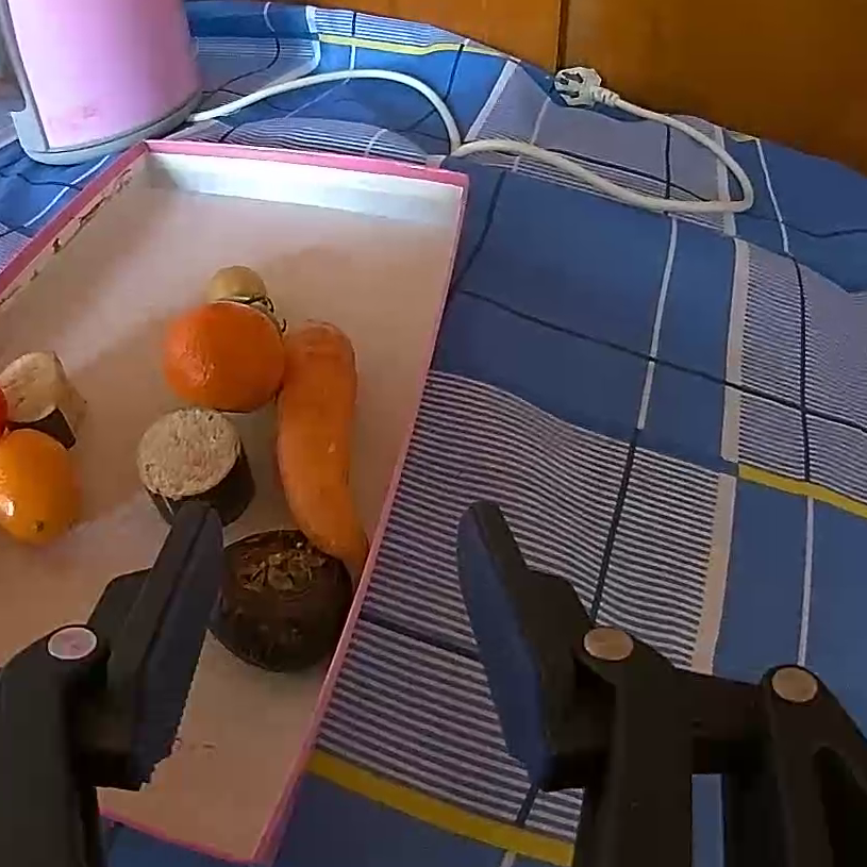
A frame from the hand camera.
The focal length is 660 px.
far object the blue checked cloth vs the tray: the tray
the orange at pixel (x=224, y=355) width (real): 1.6 in
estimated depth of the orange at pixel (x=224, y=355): 7.9 in
